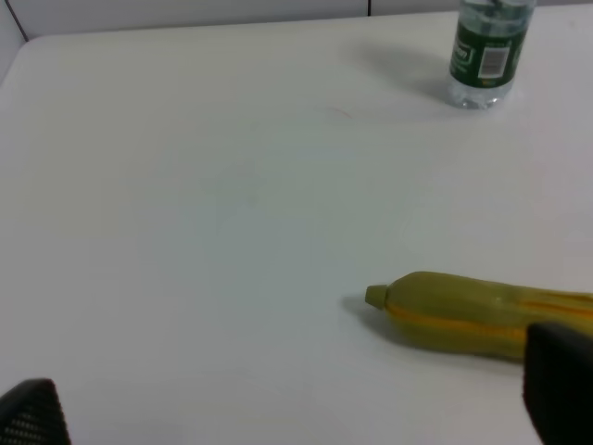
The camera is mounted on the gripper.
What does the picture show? A white tabletop with a green and yellow object shaped like a corn cob and part of a clear bottle, with dark gripper tips at the bottom corners.
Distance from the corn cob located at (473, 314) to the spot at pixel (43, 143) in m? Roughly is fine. The spot at pixel (43, 143) and the corn cob located at (473, 314) sit about 0.43 metres from each other.
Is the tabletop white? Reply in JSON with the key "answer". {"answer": "yes"}
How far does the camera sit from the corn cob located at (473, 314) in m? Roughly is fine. The camera is separated from the corn cob located at (473, 314) by 0.35 metres.
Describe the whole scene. The photo looks down on a mostly bare white table. A green, corn-shaped object with some yellow showing lies at the lower right, partly cut off by the edge, and a clear bottle with a green label stands at the top right. Dark gripper tips poke in at the two bottom corners.
